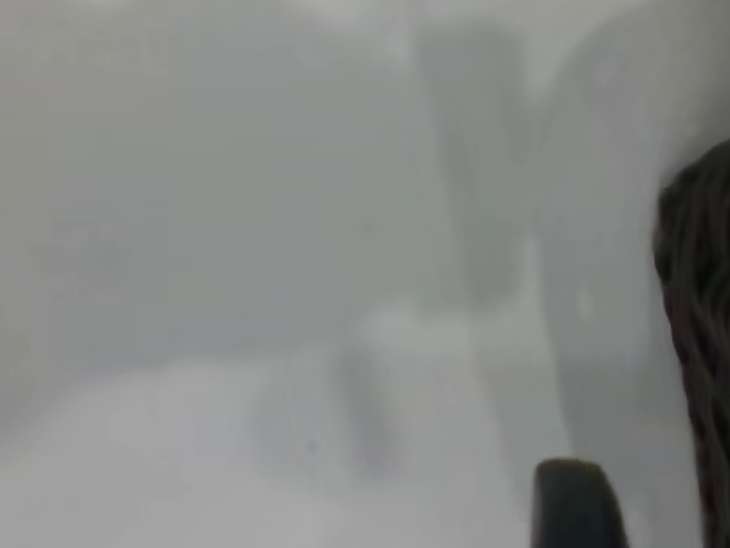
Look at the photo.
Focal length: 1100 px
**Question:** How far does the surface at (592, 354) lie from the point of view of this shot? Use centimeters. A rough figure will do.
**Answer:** ~25 centimetres

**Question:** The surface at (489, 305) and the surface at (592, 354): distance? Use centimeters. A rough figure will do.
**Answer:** ~3 centimetres

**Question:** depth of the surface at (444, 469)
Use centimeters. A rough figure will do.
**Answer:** ~25 centimetres

